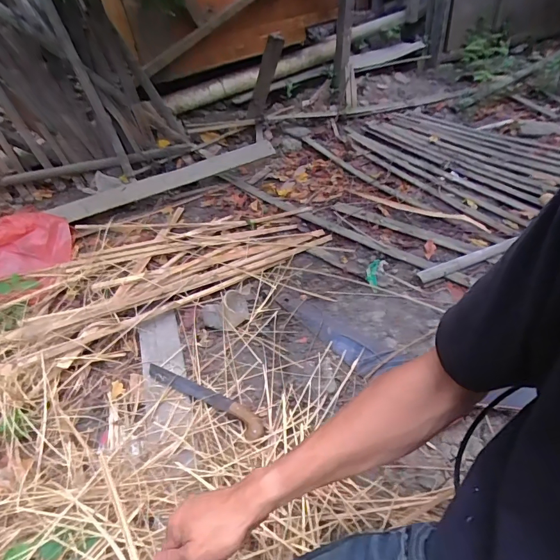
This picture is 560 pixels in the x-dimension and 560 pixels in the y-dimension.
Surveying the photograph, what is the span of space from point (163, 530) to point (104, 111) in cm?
119.9

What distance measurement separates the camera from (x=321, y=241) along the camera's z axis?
46.63 inches

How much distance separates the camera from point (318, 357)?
0.87 m

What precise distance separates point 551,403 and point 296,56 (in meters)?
1.88

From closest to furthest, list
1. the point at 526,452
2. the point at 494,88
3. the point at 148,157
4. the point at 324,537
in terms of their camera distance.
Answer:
the point at 526,452 < the point at 324,537 < the point at 148,157 < the point at 494,88

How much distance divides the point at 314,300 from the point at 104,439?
0.57 m

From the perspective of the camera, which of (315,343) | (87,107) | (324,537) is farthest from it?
(87,107)

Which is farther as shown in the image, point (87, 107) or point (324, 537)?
point (87, 107)

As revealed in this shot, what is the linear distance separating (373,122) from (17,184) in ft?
4.75

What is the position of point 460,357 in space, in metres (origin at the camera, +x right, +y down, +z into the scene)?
(0.174, 0.075, 0.378)

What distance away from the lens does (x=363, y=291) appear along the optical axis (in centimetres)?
101.4

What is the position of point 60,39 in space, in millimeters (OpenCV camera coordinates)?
(-604, -662, 1080)

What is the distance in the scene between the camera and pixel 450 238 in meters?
1.12

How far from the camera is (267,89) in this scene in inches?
69.45

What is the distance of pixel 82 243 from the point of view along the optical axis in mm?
1256

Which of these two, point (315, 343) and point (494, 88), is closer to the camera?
point (315, 343)

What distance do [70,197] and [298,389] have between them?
118.3cm

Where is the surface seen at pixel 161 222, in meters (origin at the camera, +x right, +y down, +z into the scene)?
(-0.389, -0.189, 1.292)

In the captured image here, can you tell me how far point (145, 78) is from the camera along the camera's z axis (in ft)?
4.37

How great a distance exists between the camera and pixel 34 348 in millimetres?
889

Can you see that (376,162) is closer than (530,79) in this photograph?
Yes

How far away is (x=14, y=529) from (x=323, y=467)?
581mm

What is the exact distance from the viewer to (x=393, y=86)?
6.330 feet
